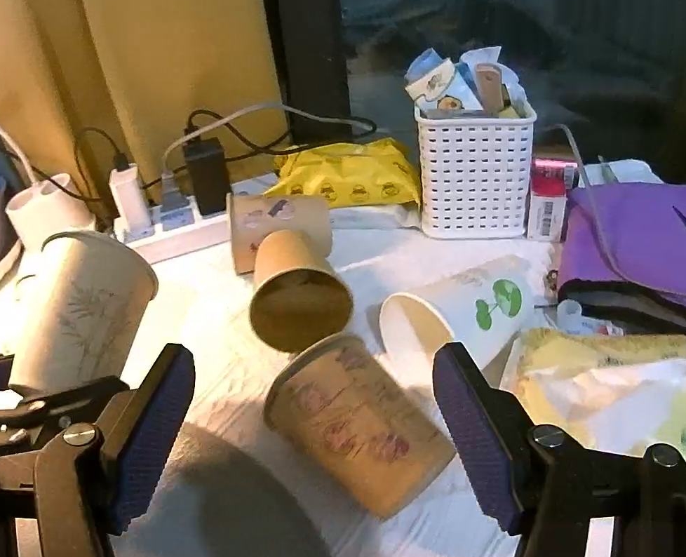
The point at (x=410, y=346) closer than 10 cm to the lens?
No.
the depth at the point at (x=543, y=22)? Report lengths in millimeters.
Roughly 445 mm.
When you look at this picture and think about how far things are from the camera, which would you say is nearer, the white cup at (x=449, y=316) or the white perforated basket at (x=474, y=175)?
The white cup.
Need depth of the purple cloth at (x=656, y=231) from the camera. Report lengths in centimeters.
Roughly 29.6 cm.
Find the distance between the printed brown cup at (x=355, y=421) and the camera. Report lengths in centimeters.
Roughly 19.1 cm.
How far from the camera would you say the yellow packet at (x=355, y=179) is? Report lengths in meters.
Roughly 0.380 m.
